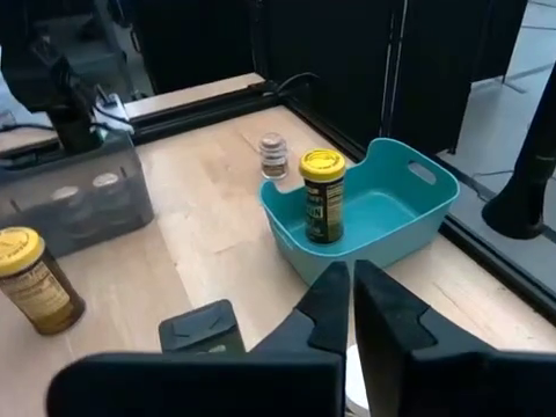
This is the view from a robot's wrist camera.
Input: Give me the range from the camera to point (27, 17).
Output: 0.492 meters
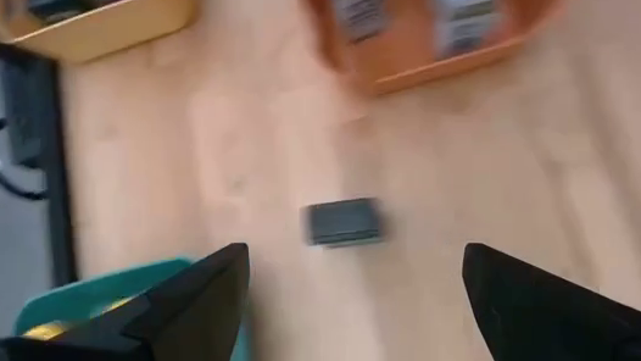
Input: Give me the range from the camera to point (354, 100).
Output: 0.397 meters
